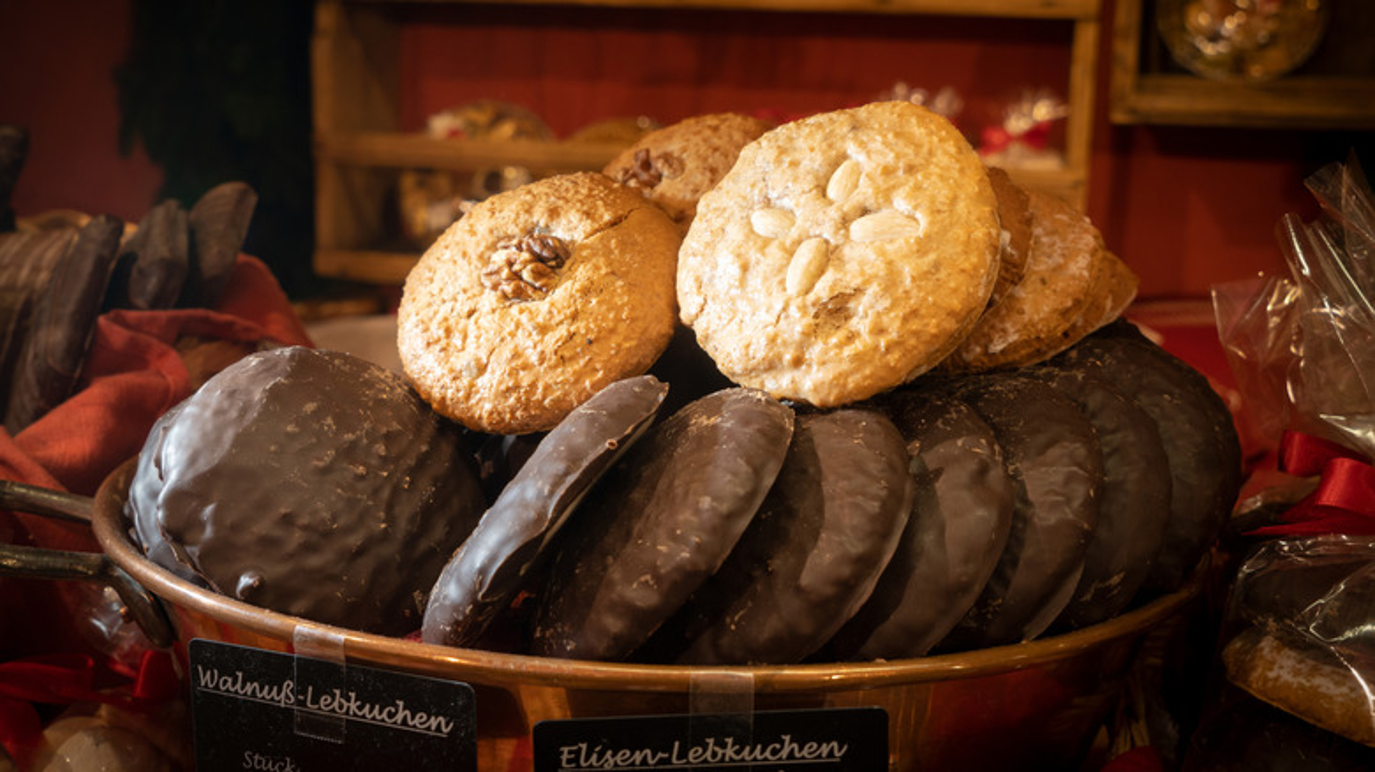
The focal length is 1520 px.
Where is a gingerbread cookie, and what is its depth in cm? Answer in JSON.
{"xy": [309, 490], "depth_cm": 44.7}
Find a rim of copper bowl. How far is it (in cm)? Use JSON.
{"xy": [594, 672], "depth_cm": 38.5}
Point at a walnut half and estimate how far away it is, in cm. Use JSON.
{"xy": [526, 267], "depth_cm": 50.0}
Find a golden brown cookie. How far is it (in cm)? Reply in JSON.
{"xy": [841, 254], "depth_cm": 46.4}
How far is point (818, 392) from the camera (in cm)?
45.2
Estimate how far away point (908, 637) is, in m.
0.41
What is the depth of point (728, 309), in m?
0.47
